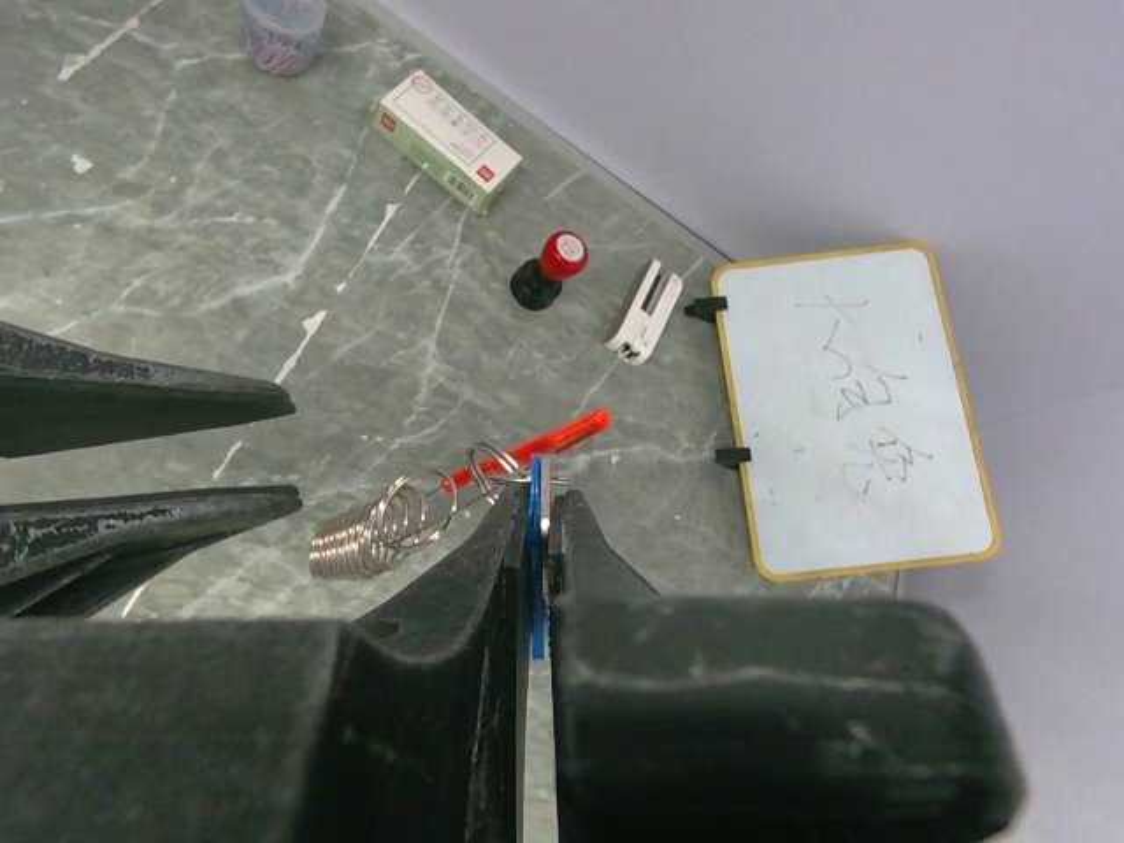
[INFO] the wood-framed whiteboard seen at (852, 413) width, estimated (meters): 0.22
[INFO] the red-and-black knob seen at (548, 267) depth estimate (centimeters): 54
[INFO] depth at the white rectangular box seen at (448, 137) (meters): 0.56
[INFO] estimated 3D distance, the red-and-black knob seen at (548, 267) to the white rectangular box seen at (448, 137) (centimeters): 14
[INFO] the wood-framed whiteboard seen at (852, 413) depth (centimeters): 62
